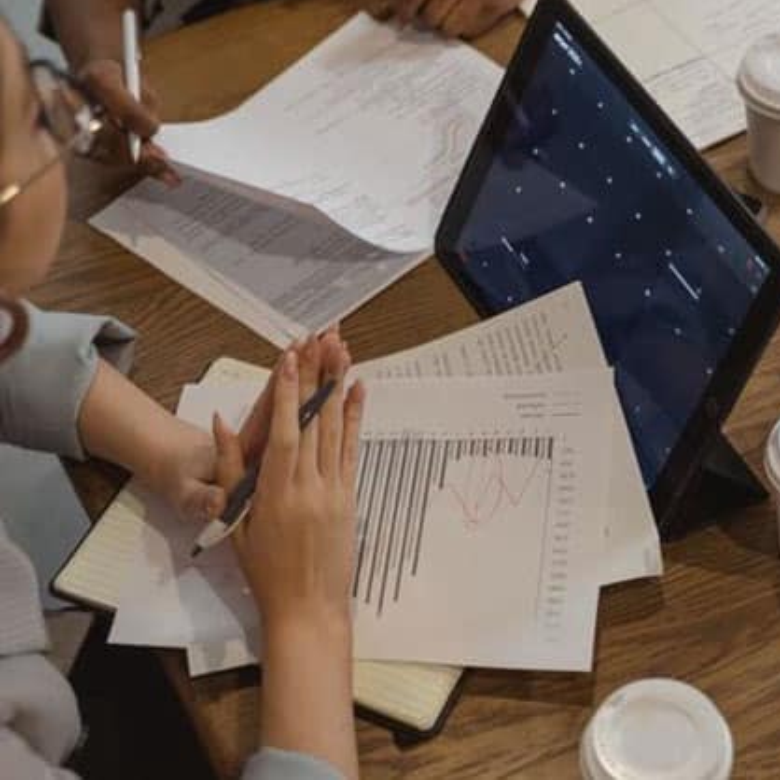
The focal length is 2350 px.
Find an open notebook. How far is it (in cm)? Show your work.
Location: (374, 680)
Edges: (94, 527), (445, 717)
Apparent size = √((445 - 94)² + (717 - 527)²) = 399 px
Actual size ≈ 21.3 cm
Distance from the camera = focal length · actual size / apparent size = 2350 · 21.3 / 399 = 125.5 cm
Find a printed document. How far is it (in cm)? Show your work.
Location: (431, 527)
Edges: (122, 601), (603, 486)
Apparent size = √((603 - 122)² + (601 - 486)²) = 495 px
Actual size ≈ 27.0 cm
Distance from the camera = focal length · actual size / apparent size = 2350 · 27.0 / 495 = 128.2 cm
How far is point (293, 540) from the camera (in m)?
1.249
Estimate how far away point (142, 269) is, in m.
1.468
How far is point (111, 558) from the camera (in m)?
1.303
